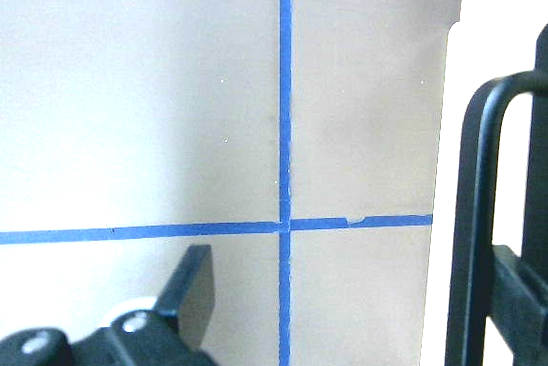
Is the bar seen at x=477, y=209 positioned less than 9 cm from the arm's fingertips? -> yes
